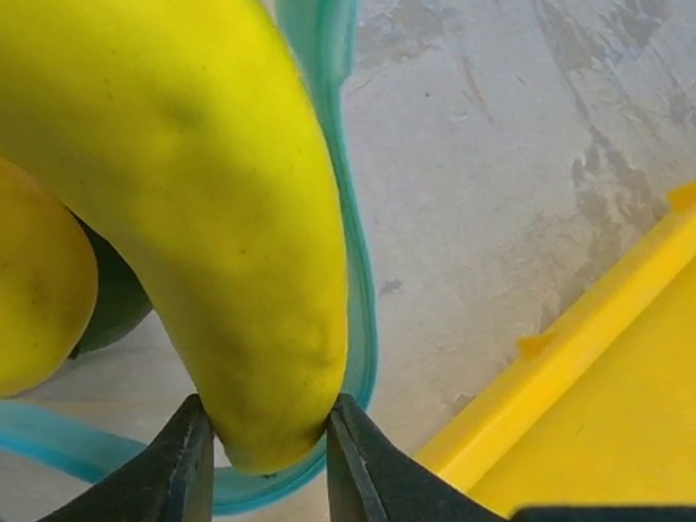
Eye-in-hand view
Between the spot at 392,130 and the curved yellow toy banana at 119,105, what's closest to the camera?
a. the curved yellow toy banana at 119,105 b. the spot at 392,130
a.
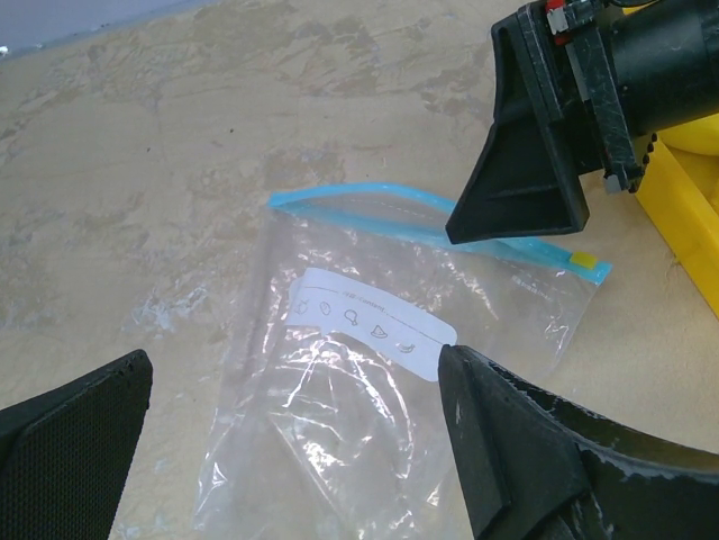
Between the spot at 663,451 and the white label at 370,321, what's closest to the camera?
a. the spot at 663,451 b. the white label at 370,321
a.
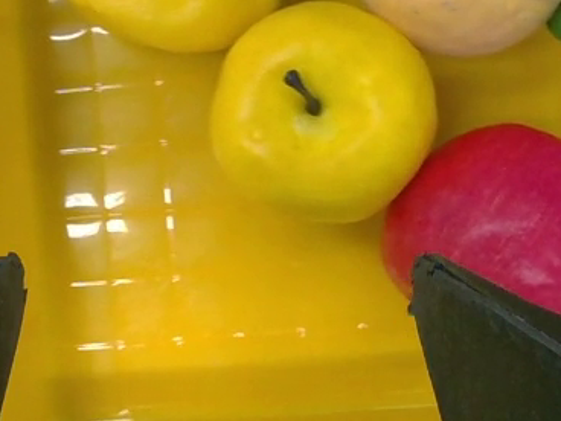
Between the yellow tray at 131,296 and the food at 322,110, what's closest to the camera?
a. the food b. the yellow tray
a.
